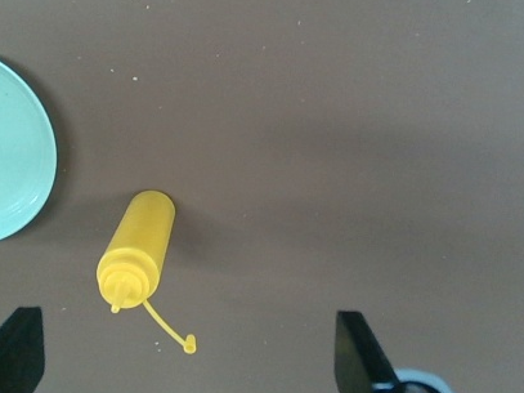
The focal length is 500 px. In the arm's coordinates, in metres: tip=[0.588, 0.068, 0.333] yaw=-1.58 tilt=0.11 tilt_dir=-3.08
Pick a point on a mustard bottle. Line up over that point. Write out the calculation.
Mustard bottle: pixel (137, 246)
Where the gripper would land: (210, 125)
Error right in the image ~ -0.055 m
Error up in the image ~ -0.070 m
Image right, in the arm's axes = (cos(yaw), sin(yaw)) = (cos(-1.58), sin(-1.58)) = (-0.009, -1.000)
Image up, in the arm's axes = (-sin(yaw), cos(yaw)) = (1.000, -0.009)
Move = error right * image right + error up * image up = -0.055 * (-0.009, -1.000) + (-0.070) * (1.000, -0.009) = (-0.070, 0.056) m
Goal = tip + move = (0.588, 0.068) + (-0.070, 0.056) = (0.518, 0.124) m
Distance to move = sqrt((-0.070)**2 + 0.056**2) = 0.090 m
Lined up to begin with (within 0.02 m)? 0.090 >= 0.02, so no
